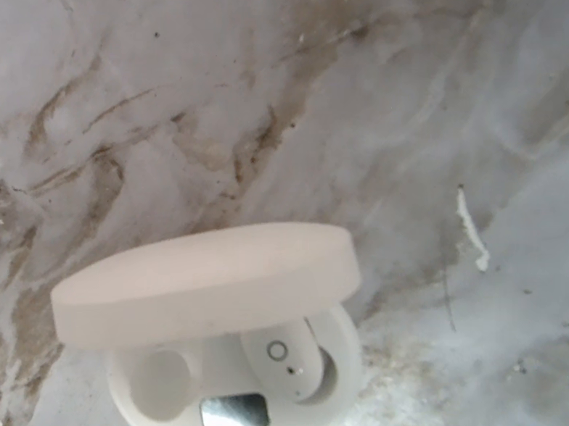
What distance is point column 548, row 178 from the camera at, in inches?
5.2in
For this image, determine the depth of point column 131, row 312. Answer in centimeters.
7.8cm
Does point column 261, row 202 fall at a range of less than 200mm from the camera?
yep
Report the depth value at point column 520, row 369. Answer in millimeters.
139mm
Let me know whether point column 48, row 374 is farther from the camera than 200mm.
nope
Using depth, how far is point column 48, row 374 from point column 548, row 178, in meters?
0.135m
